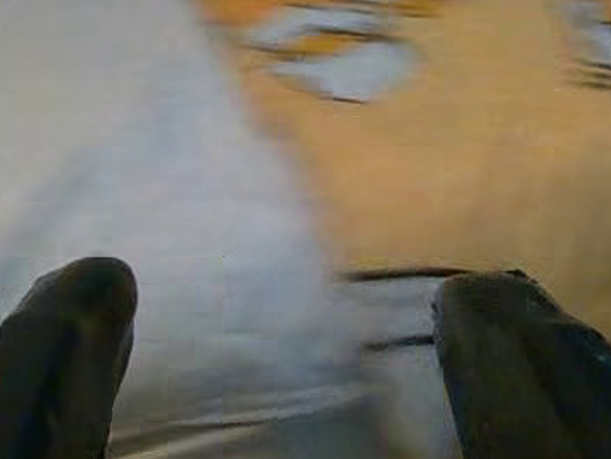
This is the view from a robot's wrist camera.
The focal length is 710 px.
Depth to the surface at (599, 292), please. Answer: 496 millimeters or so.
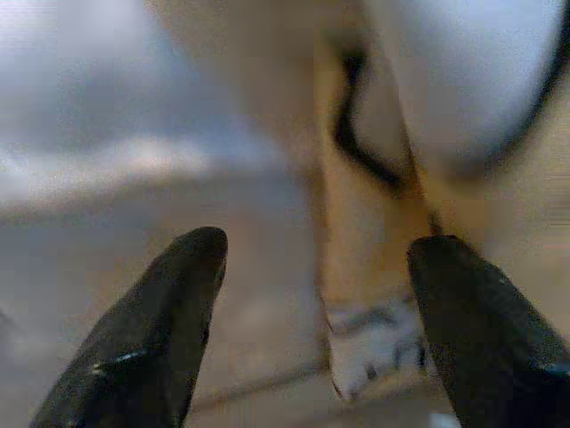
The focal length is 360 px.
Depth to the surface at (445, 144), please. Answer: 76 millimeters or so.
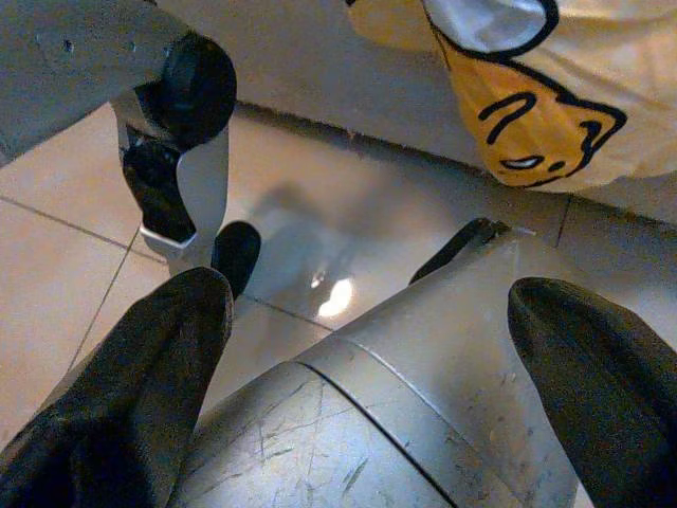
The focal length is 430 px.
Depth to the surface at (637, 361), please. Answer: 66 millimeters or so.
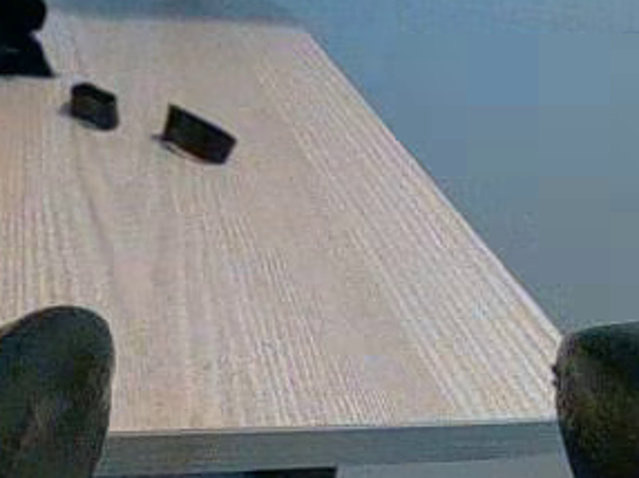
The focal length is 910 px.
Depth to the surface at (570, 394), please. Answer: 99 millimeters or so.
